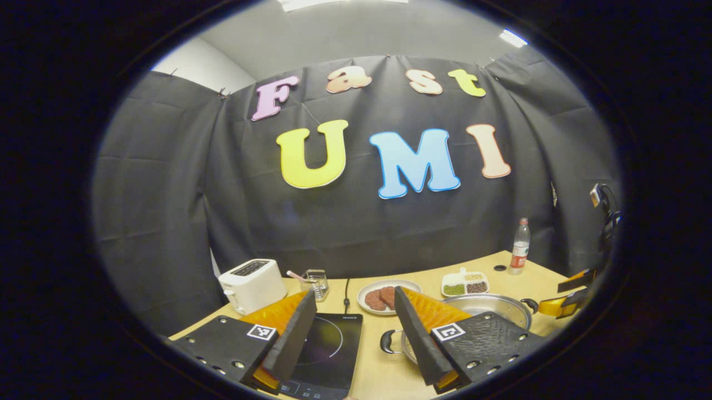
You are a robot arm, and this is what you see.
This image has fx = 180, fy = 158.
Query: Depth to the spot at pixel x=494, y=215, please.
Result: 0.672 m.
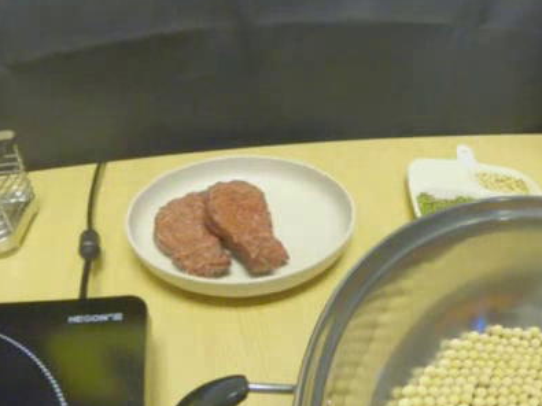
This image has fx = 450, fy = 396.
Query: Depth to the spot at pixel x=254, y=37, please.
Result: 0.540 m.
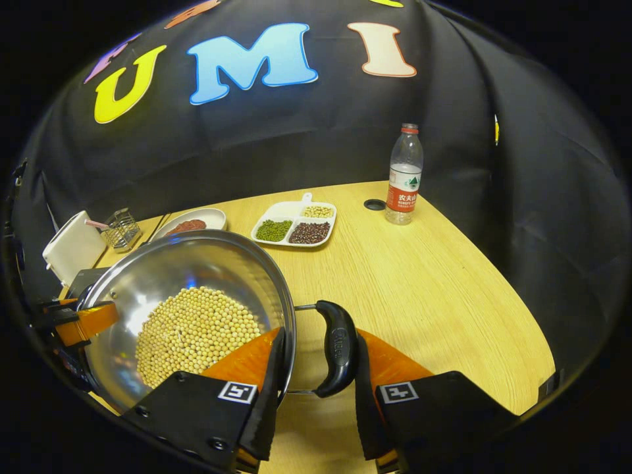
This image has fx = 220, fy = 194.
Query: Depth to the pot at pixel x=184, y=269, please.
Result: 0.224 m.
